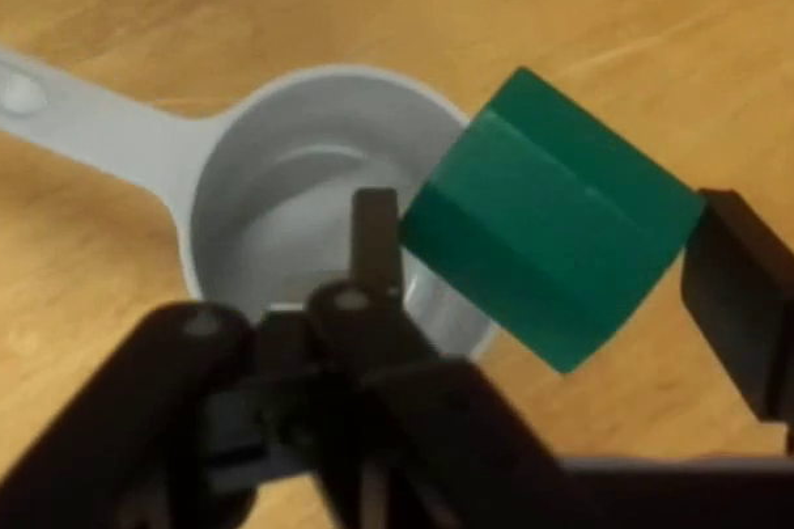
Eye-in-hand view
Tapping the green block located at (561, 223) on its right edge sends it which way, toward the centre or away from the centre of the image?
toward the centre

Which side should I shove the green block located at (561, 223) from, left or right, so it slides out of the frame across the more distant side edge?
right

